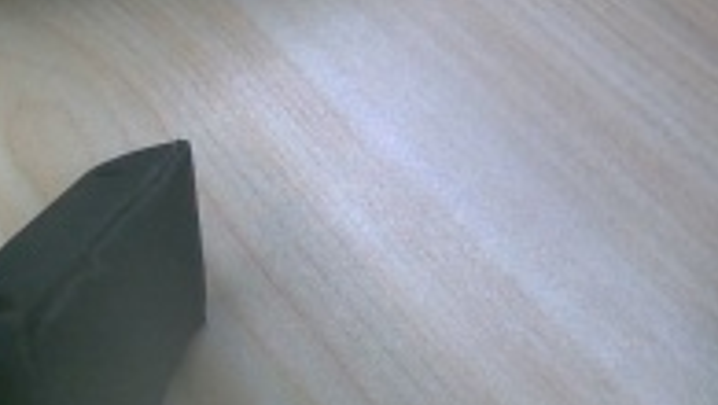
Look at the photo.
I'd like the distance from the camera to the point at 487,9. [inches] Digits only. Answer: 4.8
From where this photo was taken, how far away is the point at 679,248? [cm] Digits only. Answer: 10.4
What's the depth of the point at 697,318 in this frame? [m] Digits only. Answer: 0.100
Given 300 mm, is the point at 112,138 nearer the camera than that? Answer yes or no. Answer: Yes
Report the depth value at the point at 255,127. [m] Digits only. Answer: 0.118
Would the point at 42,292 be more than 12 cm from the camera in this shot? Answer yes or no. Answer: No
